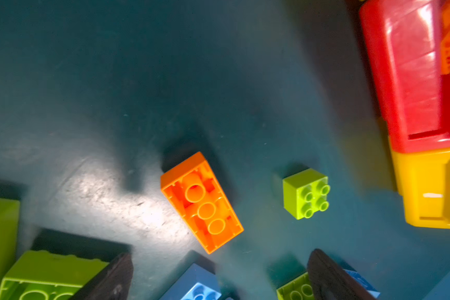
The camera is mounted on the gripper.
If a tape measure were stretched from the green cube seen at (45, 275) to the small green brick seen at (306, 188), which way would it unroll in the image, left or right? right
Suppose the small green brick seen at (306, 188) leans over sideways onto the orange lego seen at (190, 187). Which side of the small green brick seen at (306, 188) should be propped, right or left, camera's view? left
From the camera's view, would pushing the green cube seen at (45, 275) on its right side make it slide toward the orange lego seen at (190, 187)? no
